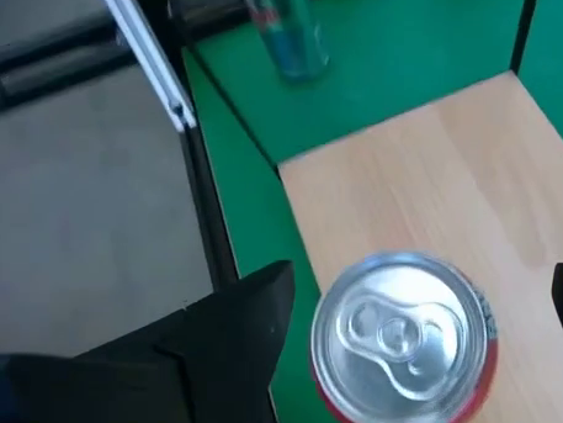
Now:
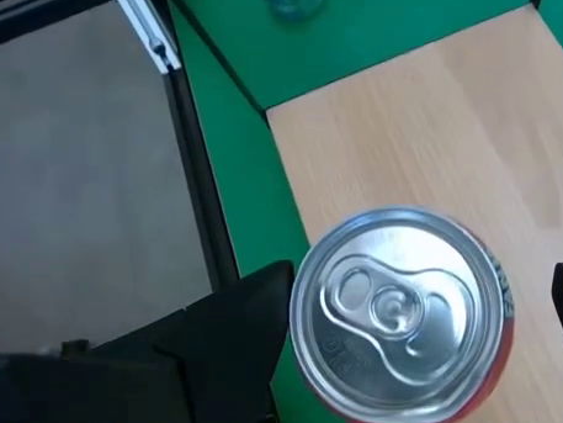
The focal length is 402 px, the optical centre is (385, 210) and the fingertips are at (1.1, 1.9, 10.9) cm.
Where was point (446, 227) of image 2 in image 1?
[439, 267]
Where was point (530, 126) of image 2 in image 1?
[515, 178]
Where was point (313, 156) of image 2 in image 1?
[322, 206]
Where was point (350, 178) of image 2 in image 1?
[355, 225]
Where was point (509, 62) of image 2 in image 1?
[495, 122]
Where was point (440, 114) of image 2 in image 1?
[436, 168]
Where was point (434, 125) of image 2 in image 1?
[431, 178]
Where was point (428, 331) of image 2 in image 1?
[426, 354]
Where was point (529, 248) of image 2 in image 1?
[515, 281]
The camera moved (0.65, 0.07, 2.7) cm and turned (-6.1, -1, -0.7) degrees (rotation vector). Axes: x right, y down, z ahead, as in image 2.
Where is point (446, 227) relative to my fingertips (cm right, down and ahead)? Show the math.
Same point in image 1: (439, 267)
Lens distortion: small
Without the rotation = (439, 267) rotated by (6.1, 1, 0.7) degrees = (445, 225)
Disparity in y = 225 - 227 = -2 px, too small to triangulate
Estimated depth ≈ 11.4 cm
Right of the camera = (x - centre x) × depth / focal length = (446 - 385) × 11.4 / 402 = 1.7 cm
Down from the camera = (y - centre y) × depth / focal length = (227 - 210) × 11.4 / 402 = 0.5 cm
Offset = (right, down, depth) - fingertips = (1.7, 0.5, 11.4) - (1.1, 1.9, 10.9) = (0.6, -1.4, 0.5) cm
If I closed now, would that point be between the fingertips? maybe
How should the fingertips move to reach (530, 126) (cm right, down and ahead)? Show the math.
Same point in image 1: (515, 178)
Lens distortion: small, but the point shifts too little to triangulate reliably
Estimated depth ≈ 24.8 cm
Right of the camera = (x - centre x) × depth / focal length = (530 - 385) × 24.8 / 402 = 8.9 cm
Down from the camera = (y - centre y) × depth / focal length = (126 - 210) × 24.8 / 402 = -5.2 cm
Offset = (right, down, depth) - fingertips = (8.9, -5.2, 24.8) - (1.1, 1.9, 10.9) = (7.8, -7.1, 13.9) cm
If I closed now, would that point be between the fingertips? no
